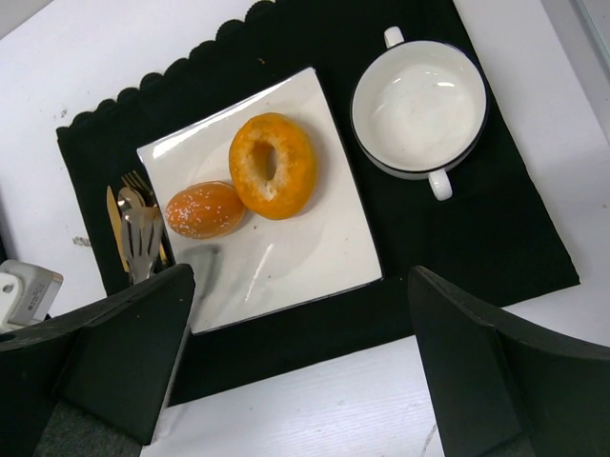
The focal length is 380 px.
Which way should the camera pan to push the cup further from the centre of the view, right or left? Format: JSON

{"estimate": "left"}

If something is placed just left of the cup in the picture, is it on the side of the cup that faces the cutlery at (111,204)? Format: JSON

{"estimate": "yes"}

